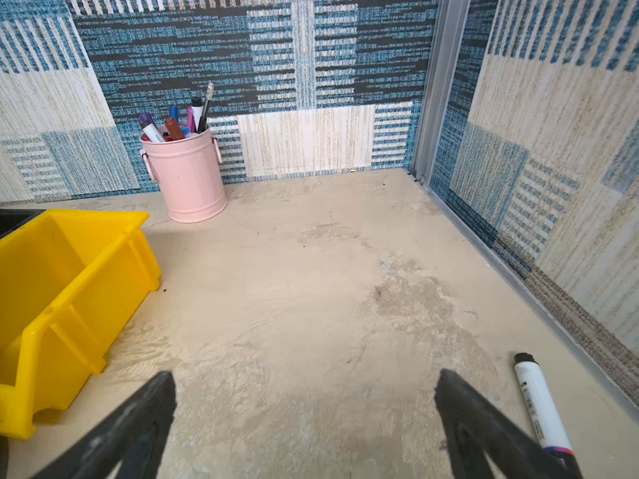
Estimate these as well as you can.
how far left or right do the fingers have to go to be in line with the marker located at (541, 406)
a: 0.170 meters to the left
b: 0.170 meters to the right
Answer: b: 0.170 meters to the right
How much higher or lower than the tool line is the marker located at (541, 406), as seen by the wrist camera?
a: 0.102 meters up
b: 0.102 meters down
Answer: b: 0.102 meters down
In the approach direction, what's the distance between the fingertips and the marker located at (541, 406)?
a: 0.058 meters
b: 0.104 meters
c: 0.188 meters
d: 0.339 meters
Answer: a: 0.058 meters
